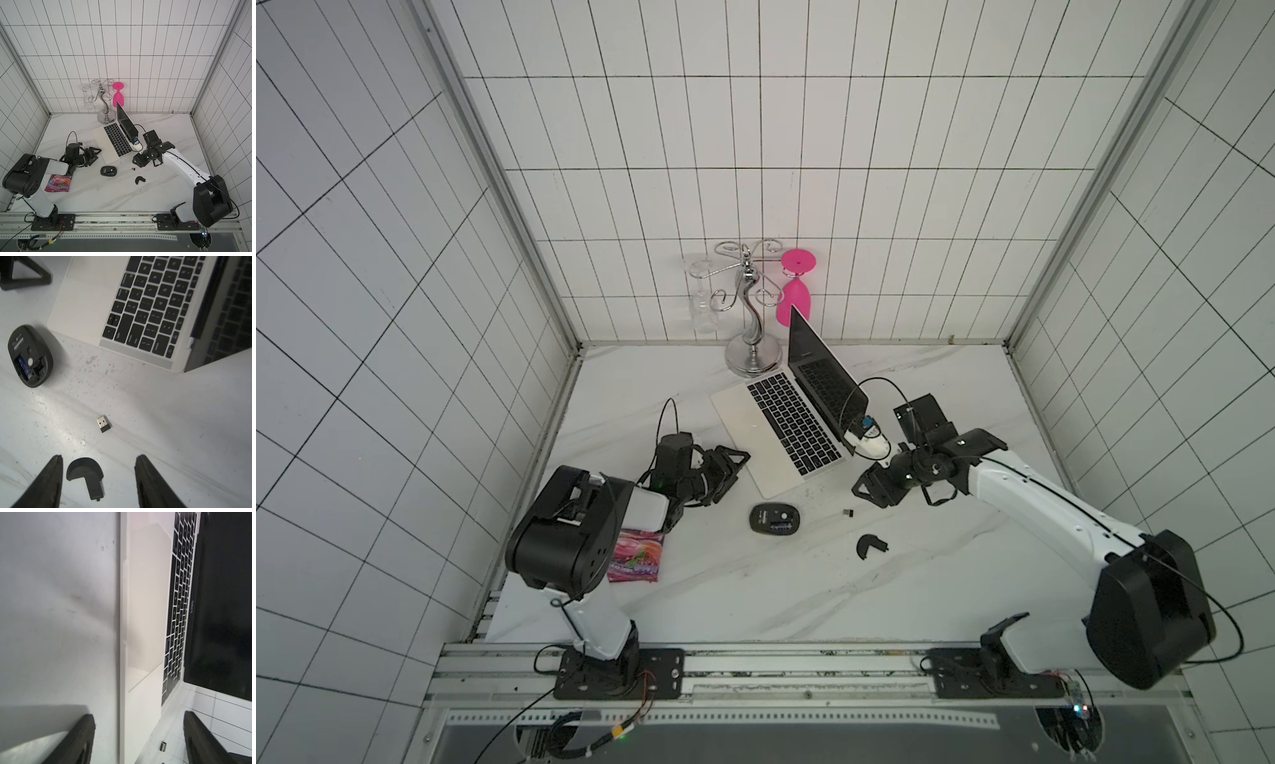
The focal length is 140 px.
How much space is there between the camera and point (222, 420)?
0.208 meters

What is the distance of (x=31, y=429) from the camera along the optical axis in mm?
204

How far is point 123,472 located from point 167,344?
7.08 inches

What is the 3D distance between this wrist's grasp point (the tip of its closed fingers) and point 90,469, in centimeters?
12.8

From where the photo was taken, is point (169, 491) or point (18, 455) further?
point (18, 455)

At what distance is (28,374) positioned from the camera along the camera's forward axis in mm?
190

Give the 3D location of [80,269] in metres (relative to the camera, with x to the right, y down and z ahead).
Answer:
(-0.080, -0.182, 0.233)

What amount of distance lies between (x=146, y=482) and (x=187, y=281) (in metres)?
0.253

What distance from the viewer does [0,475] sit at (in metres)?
0.196

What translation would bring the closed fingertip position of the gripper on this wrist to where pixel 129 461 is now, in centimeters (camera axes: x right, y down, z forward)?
(2.1, 5.3, 10.8)

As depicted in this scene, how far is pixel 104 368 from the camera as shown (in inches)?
8.48

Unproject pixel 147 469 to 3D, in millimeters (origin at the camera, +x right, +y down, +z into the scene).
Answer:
(11, 46, 83)

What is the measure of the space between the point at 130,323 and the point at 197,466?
0.204 metres

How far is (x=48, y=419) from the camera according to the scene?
0.206 metres

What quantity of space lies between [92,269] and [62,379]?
182mm

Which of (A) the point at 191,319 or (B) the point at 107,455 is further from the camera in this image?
(A) the point at 191,319

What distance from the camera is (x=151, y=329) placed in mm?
221

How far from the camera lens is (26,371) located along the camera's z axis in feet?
0.628

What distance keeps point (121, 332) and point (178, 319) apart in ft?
0.274

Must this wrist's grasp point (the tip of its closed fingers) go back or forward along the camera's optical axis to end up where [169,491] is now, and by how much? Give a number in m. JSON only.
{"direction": "back", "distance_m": 0.024}

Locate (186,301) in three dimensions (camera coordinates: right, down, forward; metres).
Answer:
(0.084, -0.109, 0.226)

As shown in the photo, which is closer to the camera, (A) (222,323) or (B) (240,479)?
(B) (240,479)

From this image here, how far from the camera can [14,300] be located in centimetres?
22.8

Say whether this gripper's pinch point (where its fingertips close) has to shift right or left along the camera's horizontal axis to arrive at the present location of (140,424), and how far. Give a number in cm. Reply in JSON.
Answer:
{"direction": "right", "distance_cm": 3.6}

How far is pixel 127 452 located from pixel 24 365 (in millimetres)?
196
